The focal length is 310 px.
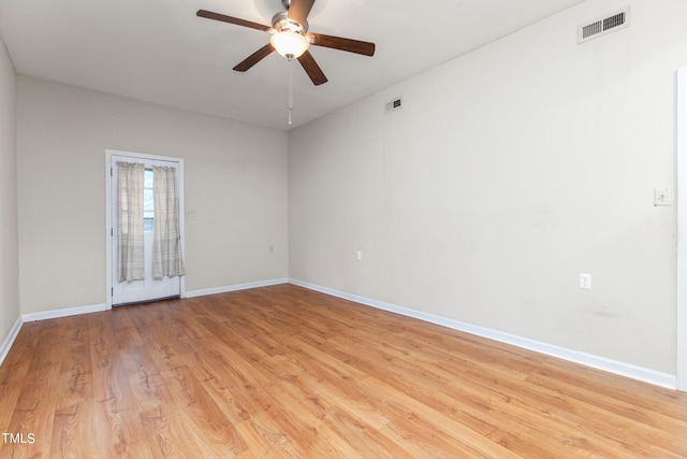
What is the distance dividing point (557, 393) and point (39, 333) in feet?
15.8

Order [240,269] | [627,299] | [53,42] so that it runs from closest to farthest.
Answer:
[627,299], [53,42], [240,269]

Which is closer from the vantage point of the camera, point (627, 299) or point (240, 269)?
point (627, 299)

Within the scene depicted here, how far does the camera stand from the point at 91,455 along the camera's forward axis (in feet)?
5.08

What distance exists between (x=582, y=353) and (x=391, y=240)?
2178 mm

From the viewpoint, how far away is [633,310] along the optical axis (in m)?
2.29

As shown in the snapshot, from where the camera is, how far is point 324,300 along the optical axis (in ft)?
15.1

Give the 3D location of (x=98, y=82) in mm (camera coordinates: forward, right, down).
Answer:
(3795, -3006, -1802)

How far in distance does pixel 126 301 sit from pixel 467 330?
449cm

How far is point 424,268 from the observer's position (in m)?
3.63

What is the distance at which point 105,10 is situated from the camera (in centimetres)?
250

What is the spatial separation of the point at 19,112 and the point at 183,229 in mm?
2219

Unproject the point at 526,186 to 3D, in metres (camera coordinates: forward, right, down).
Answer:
(2.81, 1.66, -0.39)

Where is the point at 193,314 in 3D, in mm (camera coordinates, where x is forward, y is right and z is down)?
(3949, -1910, 1081)

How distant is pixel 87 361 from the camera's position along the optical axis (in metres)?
2.61

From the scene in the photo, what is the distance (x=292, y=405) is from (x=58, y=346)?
8.40 ft

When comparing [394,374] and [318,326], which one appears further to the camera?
[318,326]

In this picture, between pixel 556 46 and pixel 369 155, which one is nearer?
pixel 556 46

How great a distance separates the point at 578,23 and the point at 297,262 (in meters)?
4.81

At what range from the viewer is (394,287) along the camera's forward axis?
3.97 m

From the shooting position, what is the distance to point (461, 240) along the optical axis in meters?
3.29

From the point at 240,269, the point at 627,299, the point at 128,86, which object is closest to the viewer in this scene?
the point at 627,299

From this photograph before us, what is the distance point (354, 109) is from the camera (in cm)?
450
